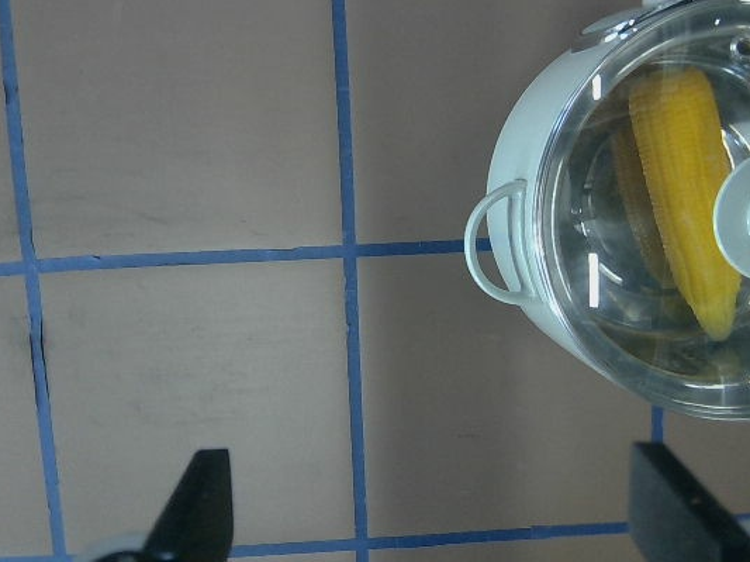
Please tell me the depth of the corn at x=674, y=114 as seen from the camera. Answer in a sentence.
In this image, the depth of the corn at x=674, y=114 is roughly 15.6 inches.
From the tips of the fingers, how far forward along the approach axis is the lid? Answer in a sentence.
Moving straight along its axis, the tool tip reaches the level of the lid after 10.2 inches.
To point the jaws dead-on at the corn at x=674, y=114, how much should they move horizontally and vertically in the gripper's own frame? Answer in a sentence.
To line the gripper up with the corn at x=674, y=114 in its own frame, it should move 6.7 inches to the right and 3.9 inches up.
